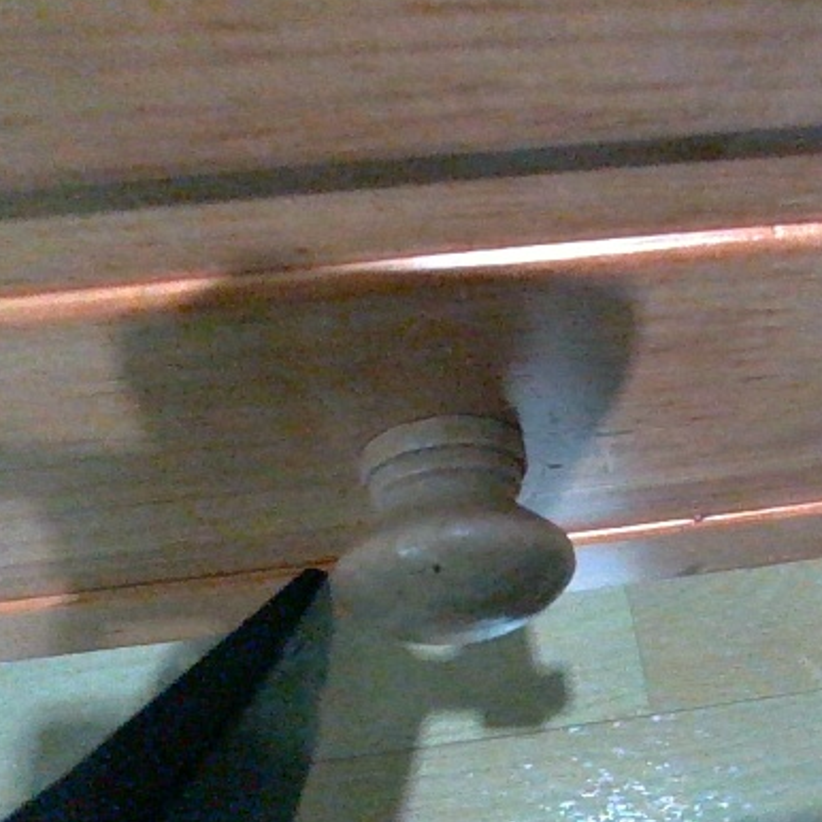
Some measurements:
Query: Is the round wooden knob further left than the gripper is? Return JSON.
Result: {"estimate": true}
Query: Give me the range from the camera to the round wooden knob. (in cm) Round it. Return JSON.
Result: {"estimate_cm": 8}
